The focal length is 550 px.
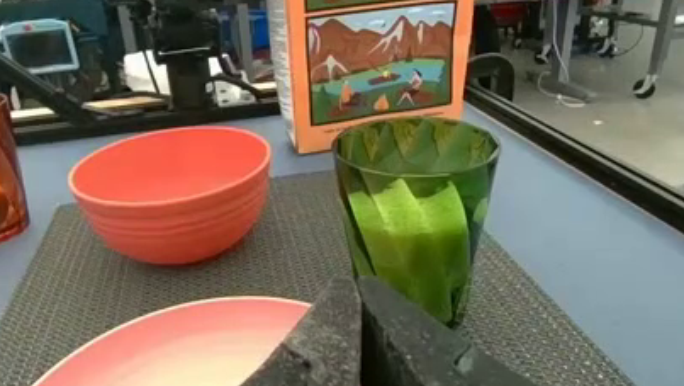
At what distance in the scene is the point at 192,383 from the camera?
28.8 cm

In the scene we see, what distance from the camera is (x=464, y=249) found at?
29.7 cm

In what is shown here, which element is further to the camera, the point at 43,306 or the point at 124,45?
the point at 124,45

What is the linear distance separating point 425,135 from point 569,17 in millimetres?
3541

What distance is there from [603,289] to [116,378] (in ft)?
1.003

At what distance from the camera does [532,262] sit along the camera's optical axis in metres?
0.400

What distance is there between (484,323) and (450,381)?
11.38 inches

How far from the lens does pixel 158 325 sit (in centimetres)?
29.8

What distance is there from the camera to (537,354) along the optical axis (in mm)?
313

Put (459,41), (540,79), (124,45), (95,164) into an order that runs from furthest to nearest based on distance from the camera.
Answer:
(540,79) > (124,45) > (459,41) > (95,164)

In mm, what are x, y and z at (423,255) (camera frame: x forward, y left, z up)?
(290, -42, -33)

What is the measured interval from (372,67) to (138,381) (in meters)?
0.394

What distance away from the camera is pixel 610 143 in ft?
8.922

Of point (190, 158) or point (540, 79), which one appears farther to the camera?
point (540, 79)

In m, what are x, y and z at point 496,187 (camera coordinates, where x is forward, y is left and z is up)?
(0.513, -0.140, 0.004)

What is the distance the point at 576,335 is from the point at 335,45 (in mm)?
350

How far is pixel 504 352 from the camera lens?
31.4cm

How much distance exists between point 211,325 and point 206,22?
457mm

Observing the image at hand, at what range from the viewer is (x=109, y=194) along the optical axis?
42.5 cm

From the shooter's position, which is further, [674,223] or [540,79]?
[540,79]

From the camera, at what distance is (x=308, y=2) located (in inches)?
20.62

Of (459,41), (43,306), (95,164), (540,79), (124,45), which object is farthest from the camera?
(540,79)

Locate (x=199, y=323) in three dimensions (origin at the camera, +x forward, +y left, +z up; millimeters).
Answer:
(306, 82, -75)
